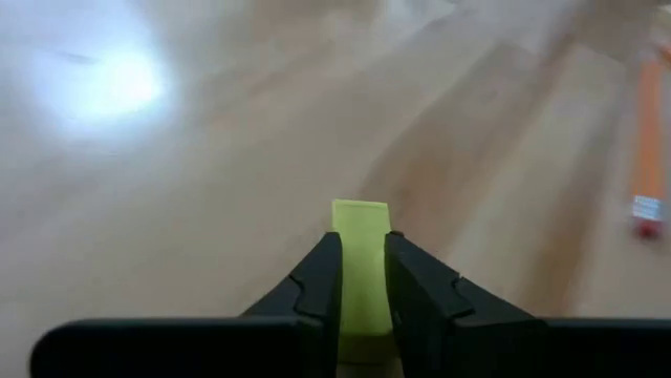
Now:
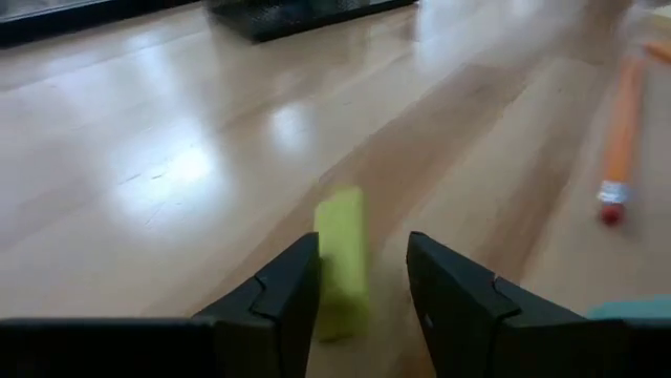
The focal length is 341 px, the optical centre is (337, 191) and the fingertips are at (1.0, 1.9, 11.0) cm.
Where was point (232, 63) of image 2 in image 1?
[221, 9]
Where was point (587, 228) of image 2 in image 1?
[625, 244]
